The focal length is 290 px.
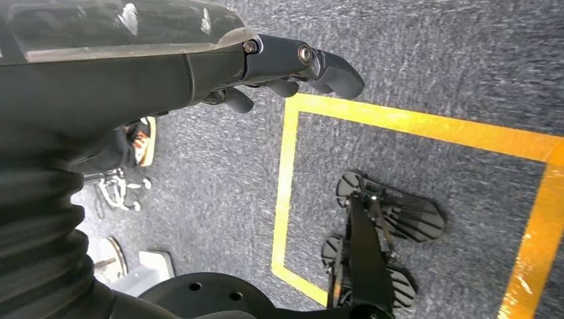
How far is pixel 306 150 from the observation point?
0.582 meters

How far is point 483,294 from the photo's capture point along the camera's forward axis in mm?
426

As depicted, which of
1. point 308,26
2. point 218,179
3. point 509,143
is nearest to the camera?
point 509,143

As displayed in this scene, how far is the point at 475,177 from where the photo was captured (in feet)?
1.346

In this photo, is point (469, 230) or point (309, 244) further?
point (309, 244)

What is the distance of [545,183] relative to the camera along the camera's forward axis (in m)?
0.365

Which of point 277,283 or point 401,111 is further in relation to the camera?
point 277,283

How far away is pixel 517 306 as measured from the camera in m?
0.403

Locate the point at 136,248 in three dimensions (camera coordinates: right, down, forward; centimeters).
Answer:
(-57.4, 34.1, 112.6)

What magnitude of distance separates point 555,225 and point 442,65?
0.838 ft

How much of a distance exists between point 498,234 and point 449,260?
3.17 inches

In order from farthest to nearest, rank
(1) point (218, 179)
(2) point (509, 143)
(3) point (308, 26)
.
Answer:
(1) point (218, 179), (3) point (308, 26), (2) point (509, 143)

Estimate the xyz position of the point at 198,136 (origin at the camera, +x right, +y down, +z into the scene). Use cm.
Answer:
(-22.3, -6.8, 77.2)

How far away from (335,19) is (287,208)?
0.383 meters

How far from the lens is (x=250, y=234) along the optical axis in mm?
707

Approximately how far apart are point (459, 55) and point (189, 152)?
66.5 cm

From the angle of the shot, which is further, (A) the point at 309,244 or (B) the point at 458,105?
(A) the point at 309,244

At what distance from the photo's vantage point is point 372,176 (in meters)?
0.505

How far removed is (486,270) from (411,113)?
256mm

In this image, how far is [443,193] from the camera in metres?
0.440

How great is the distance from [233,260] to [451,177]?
562mm

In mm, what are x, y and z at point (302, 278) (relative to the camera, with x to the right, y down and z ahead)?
(47, 261, 643)

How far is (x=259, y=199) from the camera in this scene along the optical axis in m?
0.666
